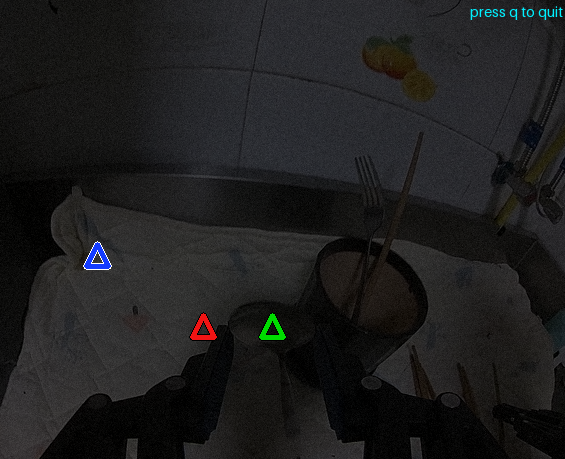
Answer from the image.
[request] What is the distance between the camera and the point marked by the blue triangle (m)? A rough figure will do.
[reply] Around 0.29 m.
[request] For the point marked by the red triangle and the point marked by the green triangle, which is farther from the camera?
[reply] Probably the point marked by the red triangle.
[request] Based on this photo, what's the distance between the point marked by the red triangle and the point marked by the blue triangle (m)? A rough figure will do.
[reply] ~0.17 m
